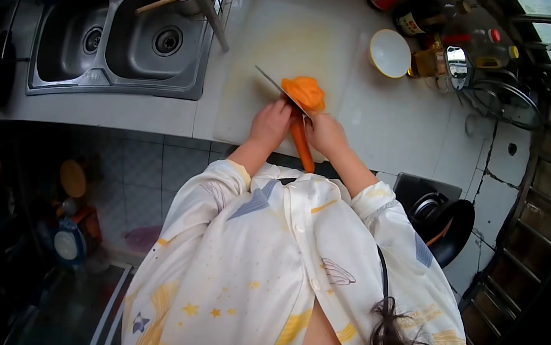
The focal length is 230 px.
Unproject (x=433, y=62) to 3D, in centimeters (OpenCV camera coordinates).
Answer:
(41.9, -29.6, 45.3)

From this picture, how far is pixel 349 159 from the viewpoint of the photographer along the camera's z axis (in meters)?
0.430

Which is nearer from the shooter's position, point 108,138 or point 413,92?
point 413,92

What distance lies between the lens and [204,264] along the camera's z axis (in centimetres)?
20.2

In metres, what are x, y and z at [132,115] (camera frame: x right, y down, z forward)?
(-0.384, -0.157, 0.516)

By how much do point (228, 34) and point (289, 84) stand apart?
203mm

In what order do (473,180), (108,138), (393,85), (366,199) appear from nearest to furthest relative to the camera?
(366,199)
(393,85)
(473,180)
(108,138)

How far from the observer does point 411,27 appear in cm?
45.0

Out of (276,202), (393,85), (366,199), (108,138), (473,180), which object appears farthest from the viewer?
(108,138)

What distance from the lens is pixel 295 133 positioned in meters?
0.525

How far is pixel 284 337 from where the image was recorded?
0.164 m

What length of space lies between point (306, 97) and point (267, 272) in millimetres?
418

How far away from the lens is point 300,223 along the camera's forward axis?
0.322 m

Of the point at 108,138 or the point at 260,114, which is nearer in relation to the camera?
the point at 260,114

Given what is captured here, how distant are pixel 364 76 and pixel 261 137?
13.49 inches

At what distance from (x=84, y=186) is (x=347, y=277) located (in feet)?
4.323

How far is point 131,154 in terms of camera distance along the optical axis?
1.223 meters

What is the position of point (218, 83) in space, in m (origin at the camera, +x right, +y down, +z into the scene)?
(-0.139, -0.217, 0.519)

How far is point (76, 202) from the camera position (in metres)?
1.051

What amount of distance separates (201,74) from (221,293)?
0.494 meters

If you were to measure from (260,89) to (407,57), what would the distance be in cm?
40.3

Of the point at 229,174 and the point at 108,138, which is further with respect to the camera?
the point at 108,138

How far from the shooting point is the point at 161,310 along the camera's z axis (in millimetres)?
158
